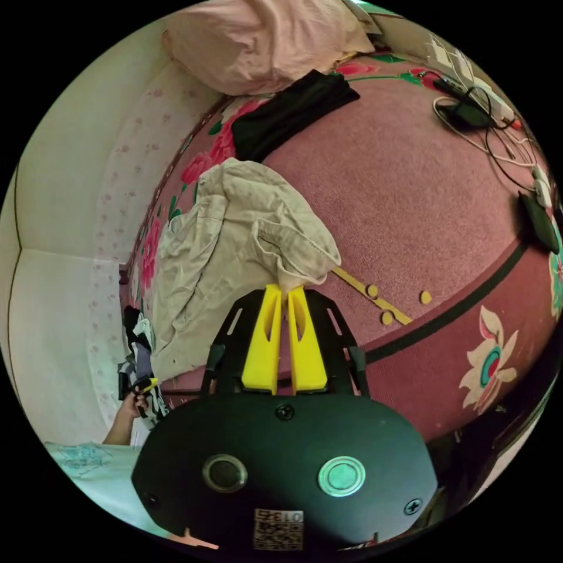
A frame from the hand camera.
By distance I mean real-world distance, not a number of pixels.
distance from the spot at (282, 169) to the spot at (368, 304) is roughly 272 mm
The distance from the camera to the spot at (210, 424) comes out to 39 mm.
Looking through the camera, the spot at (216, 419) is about 41 mm away.
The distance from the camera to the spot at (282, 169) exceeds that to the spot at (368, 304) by 86 mm.
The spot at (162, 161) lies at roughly 849 mm from the camera.
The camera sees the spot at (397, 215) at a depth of 157 mm.
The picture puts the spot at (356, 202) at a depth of 186 mm.
